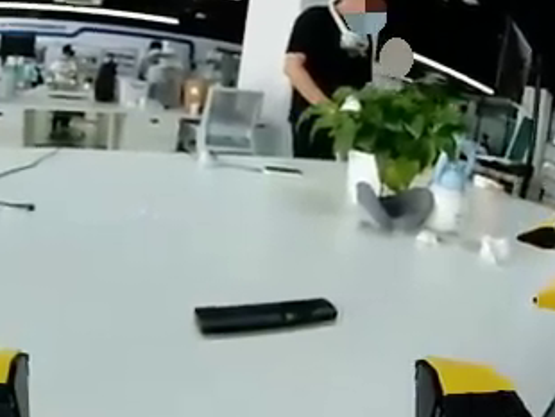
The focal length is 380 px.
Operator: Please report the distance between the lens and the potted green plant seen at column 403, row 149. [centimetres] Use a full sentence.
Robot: The camera is separated from the potted green plant seen at column 403, row 149 by 76.6 cm.
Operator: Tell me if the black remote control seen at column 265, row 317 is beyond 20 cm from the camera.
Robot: Yes.
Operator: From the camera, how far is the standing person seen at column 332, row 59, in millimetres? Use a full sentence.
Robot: Seen from the camera, the standing person seen at column 332, row 59 lies at a depth of 1661 mm.
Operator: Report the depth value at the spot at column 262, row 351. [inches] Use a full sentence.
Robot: From where the picture was taken, the spot at column 262, row 351 is about 12.7 in away.
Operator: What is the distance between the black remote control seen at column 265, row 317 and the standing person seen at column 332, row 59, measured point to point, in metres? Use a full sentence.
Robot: As the crow flies, the black remote control seen at column 265, row 317 to the standing person seen at column 332, row 59 is 1.548 m.
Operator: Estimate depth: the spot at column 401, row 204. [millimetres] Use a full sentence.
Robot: The depth of the spot at column 401, row 204 is 780 mm.
